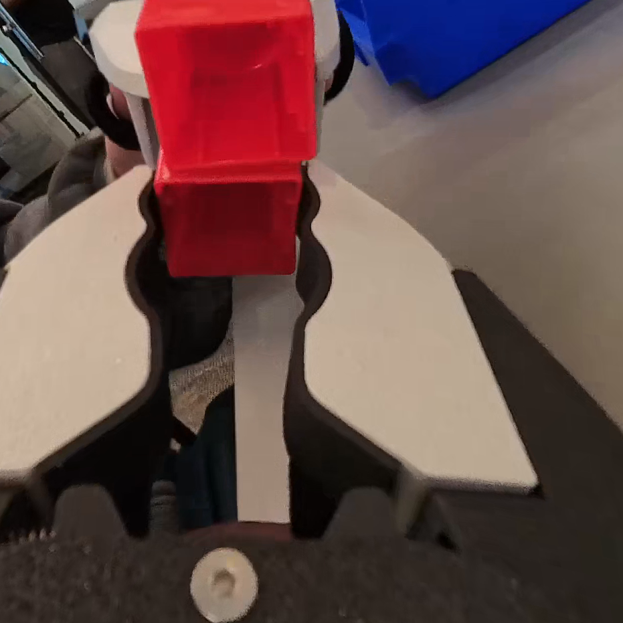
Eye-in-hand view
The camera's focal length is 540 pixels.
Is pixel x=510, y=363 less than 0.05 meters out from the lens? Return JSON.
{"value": false}
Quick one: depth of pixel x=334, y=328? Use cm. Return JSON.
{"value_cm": 8.5}
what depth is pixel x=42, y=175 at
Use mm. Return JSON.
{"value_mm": 4291}
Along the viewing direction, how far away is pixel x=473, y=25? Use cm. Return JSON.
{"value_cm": 32.0}
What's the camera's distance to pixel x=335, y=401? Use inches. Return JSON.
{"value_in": 3.0}
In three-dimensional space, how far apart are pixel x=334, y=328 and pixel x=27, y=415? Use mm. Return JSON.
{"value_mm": 44}
